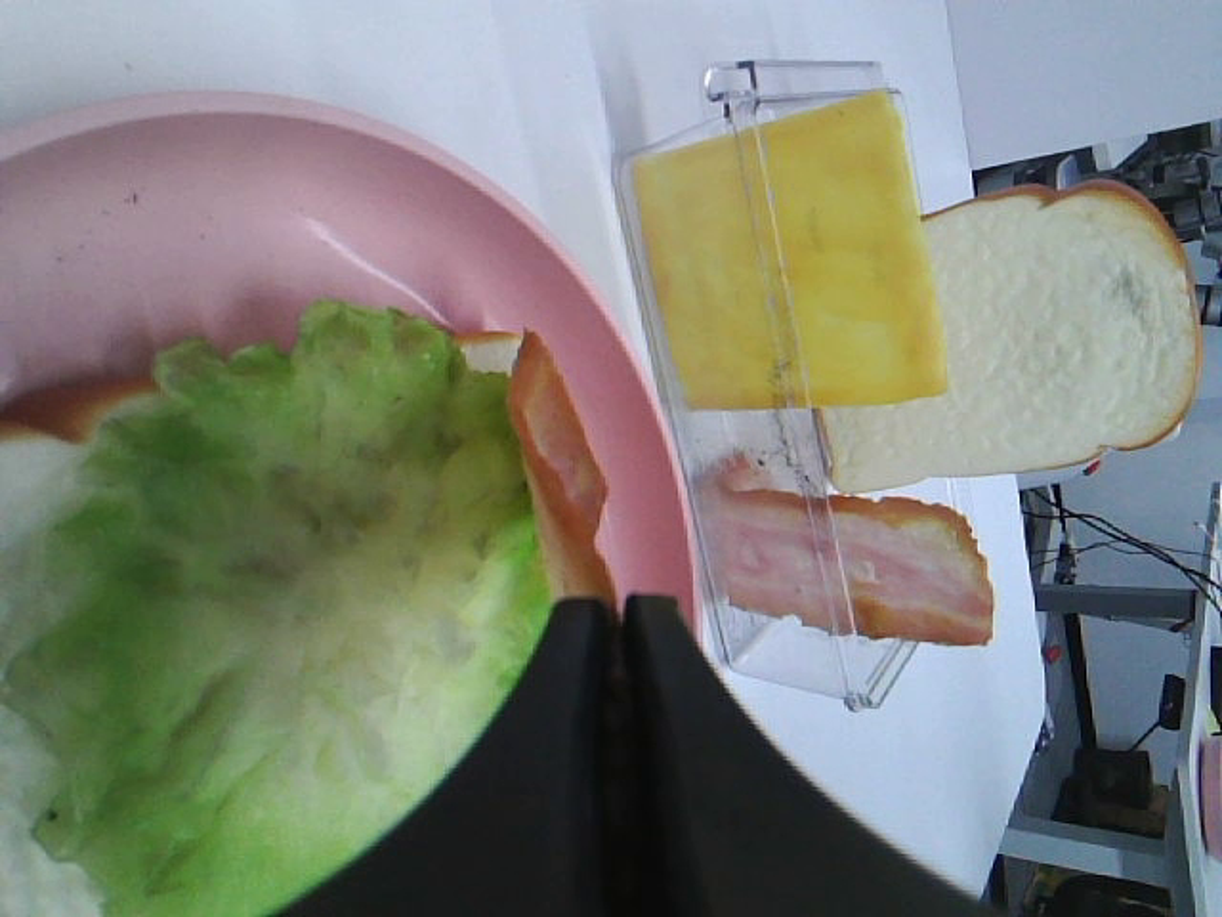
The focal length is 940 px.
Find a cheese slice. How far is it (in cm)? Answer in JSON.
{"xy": [863, 339], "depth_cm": 25.5}
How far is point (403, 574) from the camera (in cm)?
17.2
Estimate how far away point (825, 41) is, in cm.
42.9
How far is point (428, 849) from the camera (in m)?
0.07
